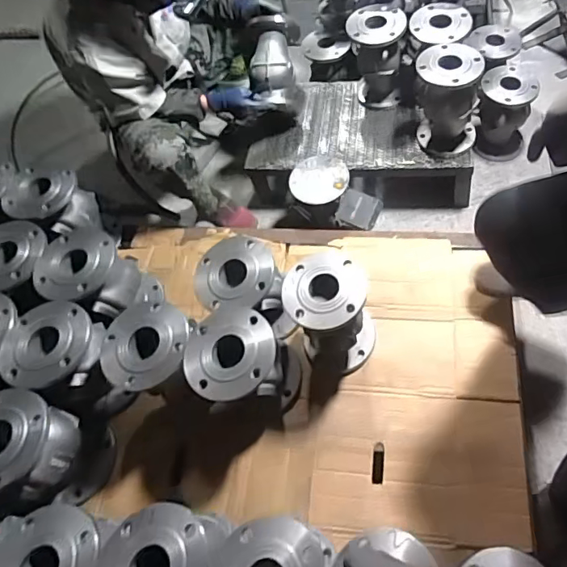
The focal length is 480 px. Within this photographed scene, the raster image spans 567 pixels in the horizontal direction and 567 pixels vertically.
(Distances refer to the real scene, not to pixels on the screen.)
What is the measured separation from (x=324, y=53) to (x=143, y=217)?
853 mm

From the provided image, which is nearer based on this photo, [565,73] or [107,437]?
[107,437]

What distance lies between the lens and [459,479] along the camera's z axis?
106.4cm

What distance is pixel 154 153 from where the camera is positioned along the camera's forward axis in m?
1.25

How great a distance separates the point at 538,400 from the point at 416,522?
1.457 feet

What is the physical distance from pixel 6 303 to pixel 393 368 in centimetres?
88.0

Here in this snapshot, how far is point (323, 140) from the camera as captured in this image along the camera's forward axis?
1.48 meters

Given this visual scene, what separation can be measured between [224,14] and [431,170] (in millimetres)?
808

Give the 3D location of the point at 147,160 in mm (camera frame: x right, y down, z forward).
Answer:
(-335, -328, 1259)

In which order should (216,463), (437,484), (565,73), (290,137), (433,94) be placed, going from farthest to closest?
1. (565,73)
2. (290,137)
3. (216,463)
4. (433,94)
5. (437,484)

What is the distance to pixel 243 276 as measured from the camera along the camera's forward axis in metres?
1.08

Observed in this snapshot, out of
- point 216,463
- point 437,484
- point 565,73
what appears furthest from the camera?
point 565,73

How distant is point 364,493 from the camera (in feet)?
3.60

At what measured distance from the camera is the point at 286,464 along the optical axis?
1147 millimetres

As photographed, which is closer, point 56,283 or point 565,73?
point 56,283

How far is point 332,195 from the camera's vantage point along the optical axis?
1.34 metres

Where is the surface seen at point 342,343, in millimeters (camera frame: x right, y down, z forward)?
(142, 121, 1088)

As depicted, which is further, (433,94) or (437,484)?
(433,94)

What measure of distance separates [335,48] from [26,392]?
4.368ft

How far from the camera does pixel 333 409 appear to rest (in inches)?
46.91

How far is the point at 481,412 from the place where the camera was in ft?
3.63

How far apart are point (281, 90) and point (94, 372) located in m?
0.92

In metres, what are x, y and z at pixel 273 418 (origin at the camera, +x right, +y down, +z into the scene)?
(-0.008, 0.334, 1.361)
